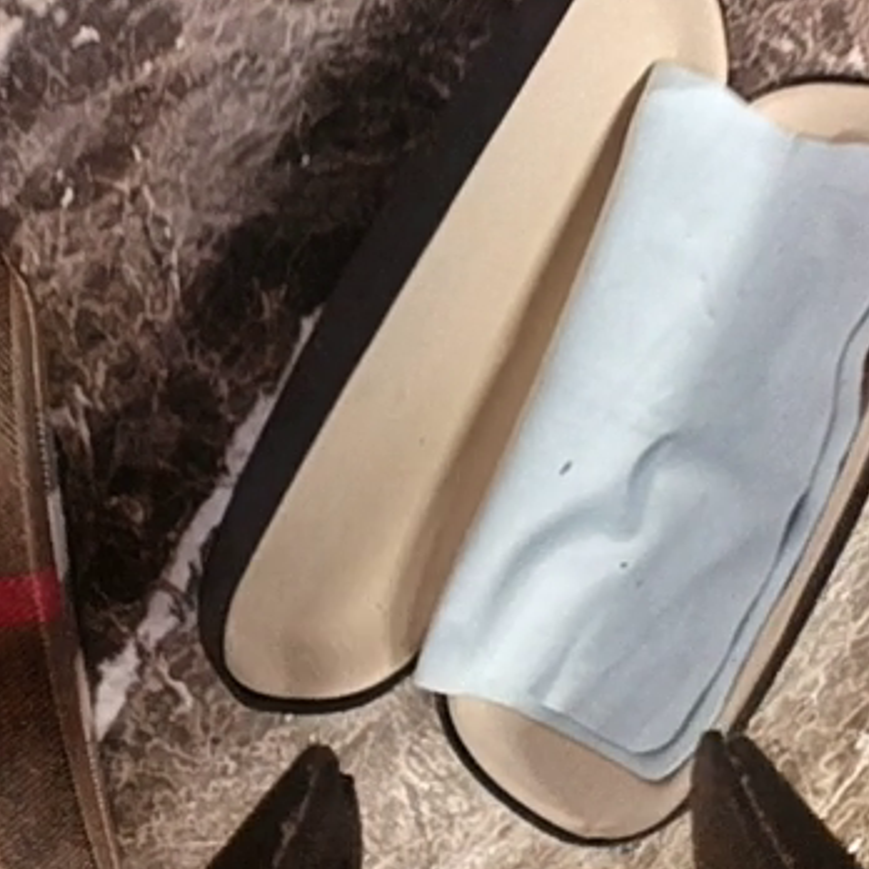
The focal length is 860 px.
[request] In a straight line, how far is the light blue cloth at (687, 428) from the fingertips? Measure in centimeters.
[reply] The gap is 9.0 cm.
